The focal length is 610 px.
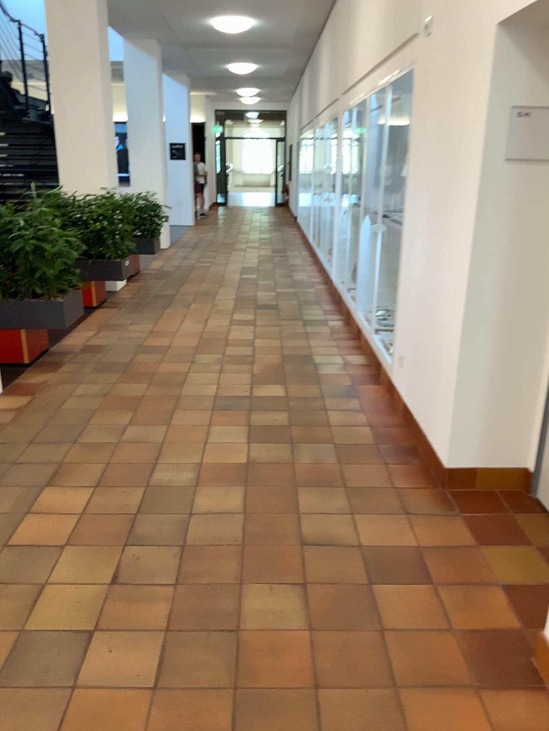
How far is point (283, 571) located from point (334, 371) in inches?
98.8

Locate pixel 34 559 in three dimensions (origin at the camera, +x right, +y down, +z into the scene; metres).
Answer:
(-0.97, 0.83, 2.48)

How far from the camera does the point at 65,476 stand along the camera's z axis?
10.2ft

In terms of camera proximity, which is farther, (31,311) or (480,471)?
(31,311)

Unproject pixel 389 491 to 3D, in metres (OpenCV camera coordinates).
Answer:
(0.58, 0.67, 3.04)

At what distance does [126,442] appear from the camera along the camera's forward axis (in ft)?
11.5

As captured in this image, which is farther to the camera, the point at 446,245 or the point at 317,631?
the point at 446,245

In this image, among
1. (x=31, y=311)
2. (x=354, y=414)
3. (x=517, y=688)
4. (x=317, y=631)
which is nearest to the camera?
(x=517, y=688)

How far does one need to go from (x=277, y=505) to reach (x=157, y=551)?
2.06 ft

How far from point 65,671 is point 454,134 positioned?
270 cm

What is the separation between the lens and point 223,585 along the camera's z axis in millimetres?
2359

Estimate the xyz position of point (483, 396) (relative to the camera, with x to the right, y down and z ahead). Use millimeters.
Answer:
(1025, 193, 2967)

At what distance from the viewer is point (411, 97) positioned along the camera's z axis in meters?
3.59

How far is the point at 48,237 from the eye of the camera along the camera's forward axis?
4715 mm

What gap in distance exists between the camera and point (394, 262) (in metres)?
4.51

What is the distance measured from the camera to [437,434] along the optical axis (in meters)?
3.14

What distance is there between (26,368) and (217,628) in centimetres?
321

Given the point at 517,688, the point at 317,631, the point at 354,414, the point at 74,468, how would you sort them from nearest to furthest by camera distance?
1. the point at 517,688
2. the point at 317,631
3. the point at 74,468
4. the point at 354,414

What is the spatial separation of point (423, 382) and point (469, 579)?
1325 mm

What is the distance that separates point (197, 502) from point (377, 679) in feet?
4.12

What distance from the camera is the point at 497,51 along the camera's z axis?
255cm

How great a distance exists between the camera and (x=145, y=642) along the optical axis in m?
2.07

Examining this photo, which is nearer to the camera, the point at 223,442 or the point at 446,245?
the point at 446,245
